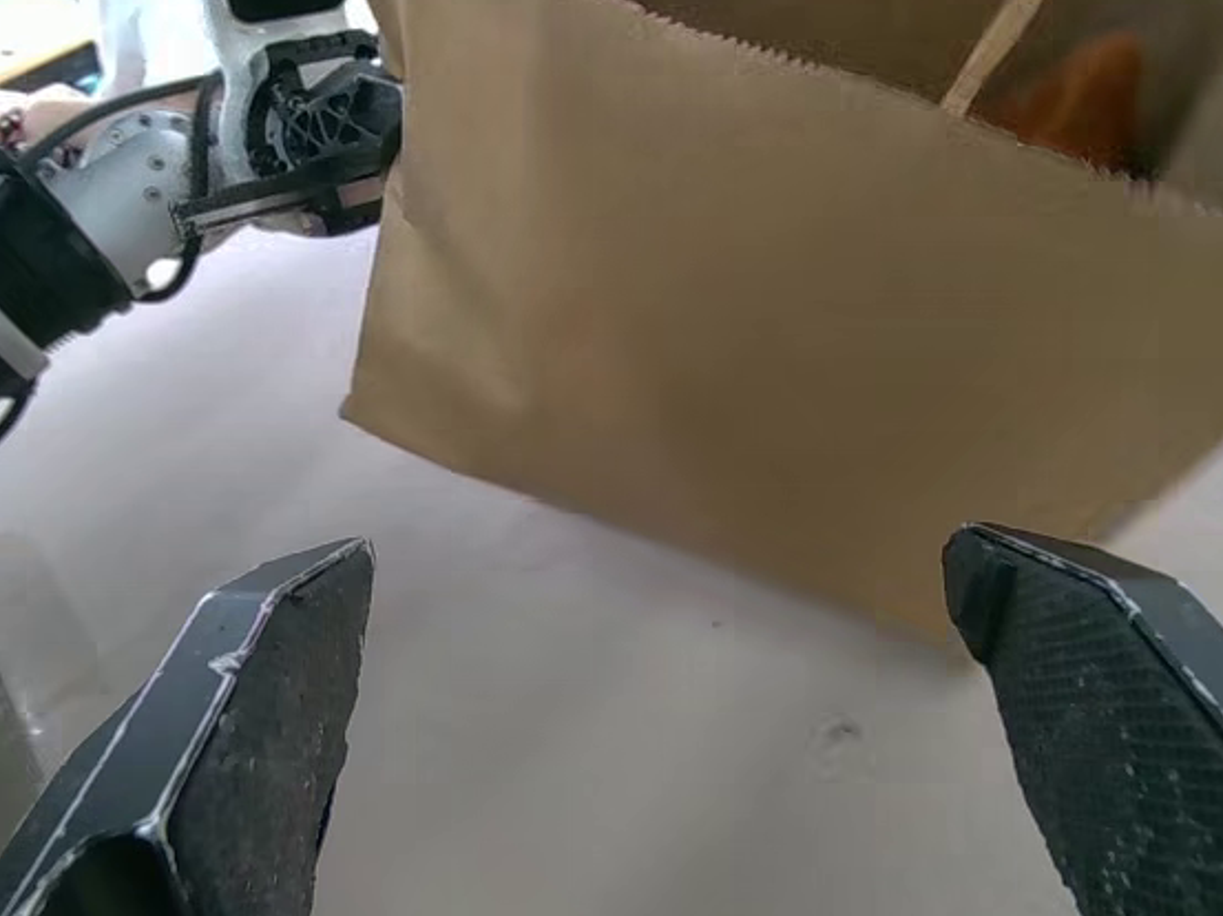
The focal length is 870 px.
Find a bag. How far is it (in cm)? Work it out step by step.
Position in the image: (620, 167)
Endpoints: (395, 169), (1178, 474)
Apparent size = √((1178 − 395)² + (474 − 169)²) = 840 px
Physical size ≈ 17.8 cm
Depth = focal length × physical size ÷ apparent size = 870 × 17.8 ÷ 840 = 18.4 cm
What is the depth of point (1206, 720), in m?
0.06
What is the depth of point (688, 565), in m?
0.28
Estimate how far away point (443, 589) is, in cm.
30.2
